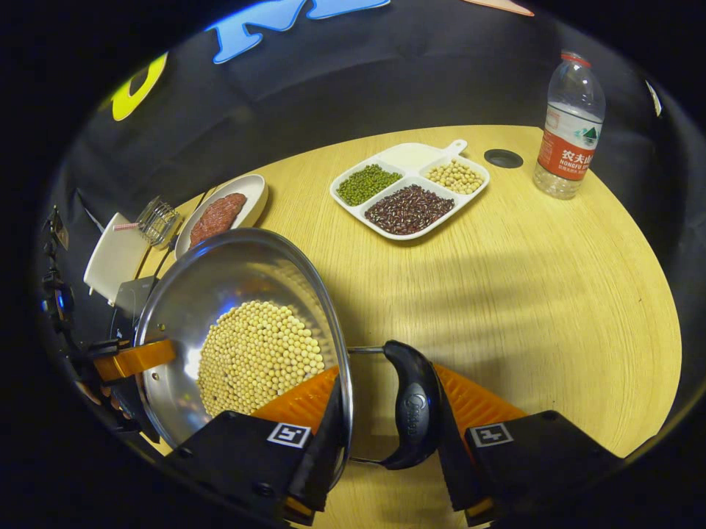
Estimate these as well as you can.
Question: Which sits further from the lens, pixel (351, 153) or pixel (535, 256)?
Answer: pixel (351, 153)

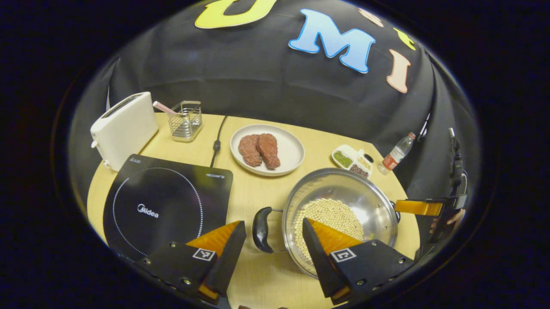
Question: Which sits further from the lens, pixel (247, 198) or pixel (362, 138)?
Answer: pixel (362, 138)

